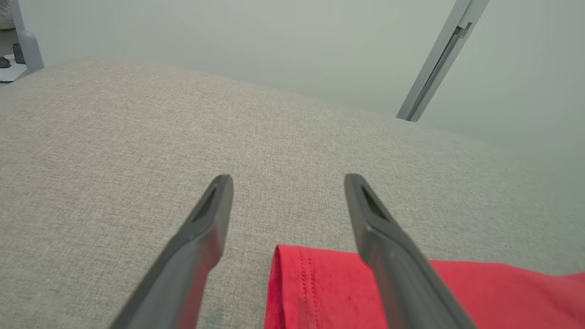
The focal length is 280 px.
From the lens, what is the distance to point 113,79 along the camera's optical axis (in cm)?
34.1

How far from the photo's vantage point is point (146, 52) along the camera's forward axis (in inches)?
24.79

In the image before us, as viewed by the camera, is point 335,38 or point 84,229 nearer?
point 84,229

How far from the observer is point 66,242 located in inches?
6.75

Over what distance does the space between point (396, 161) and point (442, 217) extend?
7.9 cm

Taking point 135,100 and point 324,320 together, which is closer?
point 324,320

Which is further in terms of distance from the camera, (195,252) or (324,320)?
(324,320)

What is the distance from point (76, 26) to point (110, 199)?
0.632 m

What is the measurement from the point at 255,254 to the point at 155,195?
0.087 m

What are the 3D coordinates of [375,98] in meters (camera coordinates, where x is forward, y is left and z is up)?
(0.686, -0.203, 0.164)

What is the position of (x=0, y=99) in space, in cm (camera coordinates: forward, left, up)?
(26.7, 29.2, 6.4)

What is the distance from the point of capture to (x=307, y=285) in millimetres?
165

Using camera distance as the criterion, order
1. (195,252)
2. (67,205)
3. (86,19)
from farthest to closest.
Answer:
(86,19) > (67,205) > (195,252)

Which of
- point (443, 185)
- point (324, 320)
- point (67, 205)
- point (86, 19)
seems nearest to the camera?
point (324, 320)

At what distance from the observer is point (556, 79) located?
617 millimetres

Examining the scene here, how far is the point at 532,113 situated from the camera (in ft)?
2.229

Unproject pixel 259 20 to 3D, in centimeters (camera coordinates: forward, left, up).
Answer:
(57.7, 7.1, 30.5)

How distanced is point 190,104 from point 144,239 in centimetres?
18.1

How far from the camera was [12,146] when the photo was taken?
0.722 feet

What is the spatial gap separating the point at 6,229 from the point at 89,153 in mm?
79

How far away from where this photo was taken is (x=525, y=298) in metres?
0.182

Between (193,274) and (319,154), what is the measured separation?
0.759ft

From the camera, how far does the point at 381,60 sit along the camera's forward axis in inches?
24.56
